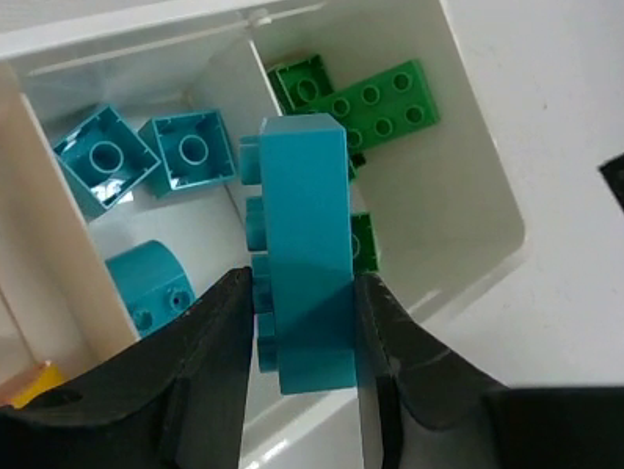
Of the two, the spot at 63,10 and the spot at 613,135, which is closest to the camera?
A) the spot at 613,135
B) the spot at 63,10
B)
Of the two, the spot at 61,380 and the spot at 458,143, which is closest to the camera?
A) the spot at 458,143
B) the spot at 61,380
B)
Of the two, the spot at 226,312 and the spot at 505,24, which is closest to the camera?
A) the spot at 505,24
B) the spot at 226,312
B)
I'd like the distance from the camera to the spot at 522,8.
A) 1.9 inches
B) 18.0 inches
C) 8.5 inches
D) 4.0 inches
B)
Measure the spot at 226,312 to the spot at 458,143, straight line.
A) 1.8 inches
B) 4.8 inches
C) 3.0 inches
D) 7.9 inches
D)
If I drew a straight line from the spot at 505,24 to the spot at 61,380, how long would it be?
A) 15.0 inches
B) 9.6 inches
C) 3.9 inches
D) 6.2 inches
A)
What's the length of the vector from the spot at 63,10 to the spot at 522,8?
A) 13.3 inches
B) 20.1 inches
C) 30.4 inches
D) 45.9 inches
A)
